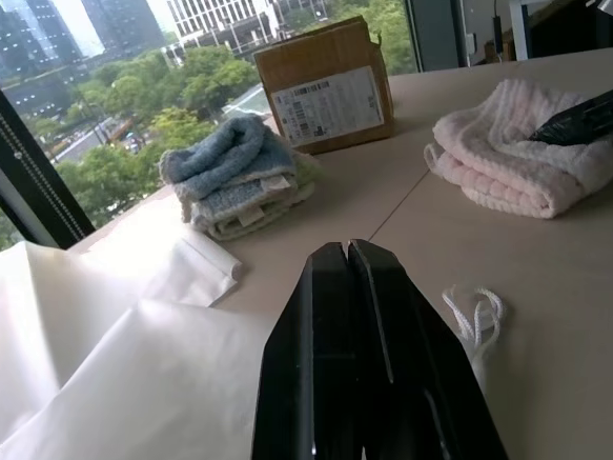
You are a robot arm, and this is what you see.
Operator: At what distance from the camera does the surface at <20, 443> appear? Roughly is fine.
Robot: 20 centimetres.
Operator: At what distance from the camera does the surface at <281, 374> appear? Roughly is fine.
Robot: 6 centimetres.
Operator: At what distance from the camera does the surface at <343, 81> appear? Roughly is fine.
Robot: 47 centimetres.
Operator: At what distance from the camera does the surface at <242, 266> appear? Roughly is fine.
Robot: 38 centimetres.
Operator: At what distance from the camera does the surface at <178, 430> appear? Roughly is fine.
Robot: 19 centimetres.
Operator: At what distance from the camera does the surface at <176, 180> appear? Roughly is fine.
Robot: 42 centimetres.
